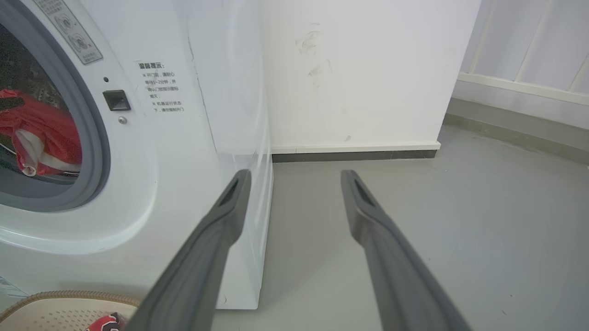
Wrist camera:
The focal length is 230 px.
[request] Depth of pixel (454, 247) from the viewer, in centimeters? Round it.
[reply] It's roughly 62 cm from the lens.
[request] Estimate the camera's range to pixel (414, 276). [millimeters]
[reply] Roughly 63 mm.
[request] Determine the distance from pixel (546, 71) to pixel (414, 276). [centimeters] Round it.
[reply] They're about 161 cm apart.
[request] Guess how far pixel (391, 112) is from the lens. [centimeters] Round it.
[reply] It's about 88 cm away.
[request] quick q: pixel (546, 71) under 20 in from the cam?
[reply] No
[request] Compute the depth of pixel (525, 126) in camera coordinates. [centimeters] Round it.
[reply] I'd say 107 cm.
